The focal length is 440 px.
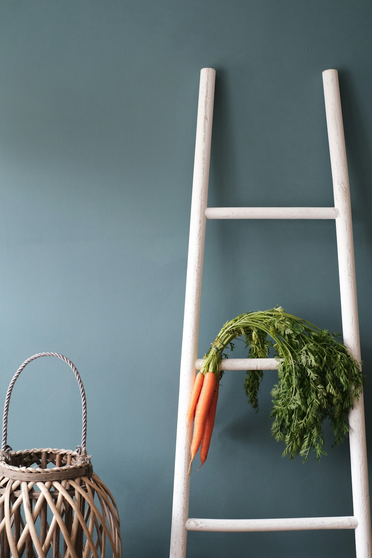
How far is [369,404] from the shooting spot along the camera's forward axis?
1.30m

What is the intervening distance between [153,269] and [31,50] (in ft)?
2.49

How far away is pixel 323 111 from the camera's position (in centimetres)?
133

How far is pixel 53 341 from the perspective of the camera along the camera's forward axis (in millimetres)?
1293

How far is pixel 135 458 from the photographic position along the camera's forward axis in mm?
1285

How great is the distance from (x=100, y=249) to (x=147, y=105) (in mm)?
461

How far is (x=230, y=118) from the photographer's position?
1329 mm

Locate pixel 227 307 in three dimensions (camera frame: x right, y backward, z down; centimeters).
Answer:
(12, -130, 8)

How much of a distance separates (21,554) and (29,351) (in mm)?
520

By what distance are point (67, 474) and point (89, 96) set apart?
1049 millimetres

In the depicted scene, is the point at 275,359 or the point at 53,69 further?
the point at 53,69

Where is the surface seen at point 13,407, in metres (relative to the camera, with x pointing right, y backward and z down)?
(-0.51, -1.28, 0.38)

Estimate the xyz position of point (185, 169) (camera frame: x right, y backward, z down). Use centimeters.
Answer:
(0, -132, -33)

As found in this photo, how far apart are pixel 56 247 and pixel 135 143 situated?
0.39m

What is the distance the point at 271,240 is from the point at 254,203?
12 centimetres

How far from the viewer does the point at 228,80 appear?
1330 mm

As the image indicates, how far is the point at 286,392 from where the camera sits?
108 centimetres

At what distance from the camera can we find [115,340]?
4.25 feet

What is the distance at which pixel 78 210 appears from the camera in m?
1.31

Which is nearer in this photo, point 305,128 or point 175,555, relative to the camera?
point 175,555
